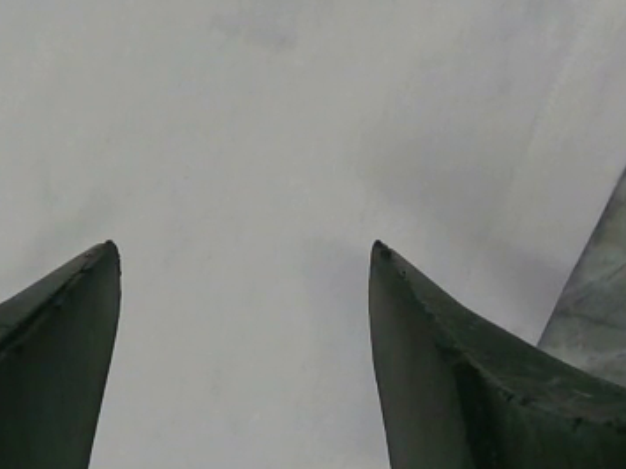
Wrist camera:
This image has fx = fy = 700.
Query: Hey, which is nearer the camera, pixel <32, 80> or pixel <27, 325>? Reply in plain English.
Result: Checking pixel <32, 80> against pixel <27, 325>, the one with less depth is pixel <27, 325>.
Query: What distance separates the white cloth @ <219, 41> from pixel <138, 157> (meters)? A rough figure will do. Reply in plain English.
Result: Measured point to point, the white cloth @ <219, 41> and pixel <138, 157> are 0.05 m apart.
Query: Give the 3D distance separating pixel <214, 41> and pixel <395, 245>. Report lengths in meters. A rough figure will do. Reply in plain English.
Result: The vector from pixel <214, 41> to pixel <395, 245> has a length of 0.09 m.
